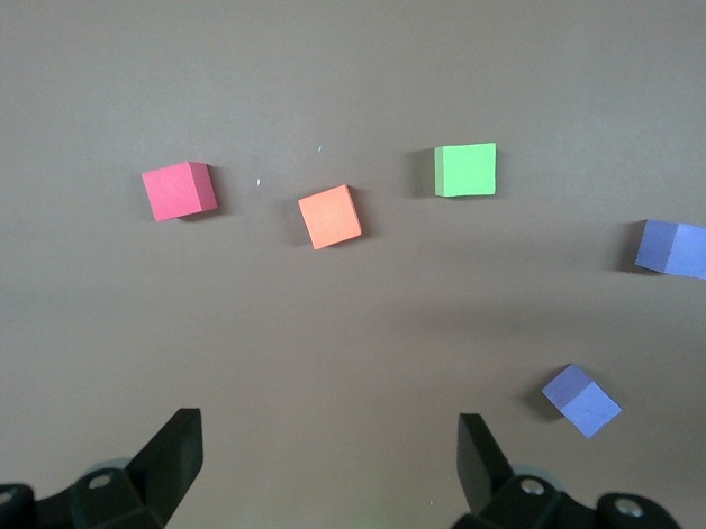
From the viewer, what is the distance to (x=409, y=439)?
62.8cm

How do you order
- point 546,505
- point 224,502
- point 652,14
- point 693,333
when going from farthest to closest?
point 224,502
point 693,333
point 652,14
point 546,505

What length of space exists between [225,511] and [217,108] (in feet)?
1.909

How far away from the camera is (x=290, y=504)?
649 mm

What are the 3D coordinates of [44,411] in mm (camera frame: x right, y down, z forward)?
(-447, 214, 628)

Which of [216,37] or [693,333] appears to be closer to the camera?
[216,37]

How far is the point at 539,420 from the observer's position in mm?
619

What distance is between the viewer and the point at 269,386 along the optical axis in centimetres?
61.7

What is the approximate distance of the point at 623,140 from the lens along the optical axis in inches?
21.84

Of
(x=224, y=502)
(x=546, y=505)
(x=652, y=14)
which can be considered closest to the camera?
(x=546, y=505)

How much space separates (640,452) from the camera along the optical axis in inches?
24.57

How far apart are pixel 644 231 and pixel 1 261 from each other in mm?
866

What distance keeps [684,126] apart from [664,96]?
1.85 inches

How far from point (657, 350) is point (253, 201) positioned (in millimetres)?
594

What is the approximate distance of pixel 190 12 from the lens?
0.536 meters

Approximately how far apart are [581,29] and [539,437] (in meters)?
0.549

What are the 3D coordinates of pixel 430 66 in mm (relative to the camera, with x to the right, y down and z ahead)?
(96, -247, 543)

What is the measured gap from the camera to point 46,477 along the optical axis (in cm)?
64.6

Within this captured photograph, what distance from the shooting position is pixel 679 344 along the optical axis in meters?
0.597

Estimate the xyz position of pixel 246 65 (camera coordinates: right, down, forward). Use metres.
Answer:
(-0.133, -0.248, 0.545)

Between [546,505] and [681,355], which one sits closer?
[546,505]

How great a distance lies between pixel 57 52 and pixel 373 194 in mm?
432

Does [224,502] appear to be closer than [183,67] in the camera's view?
No
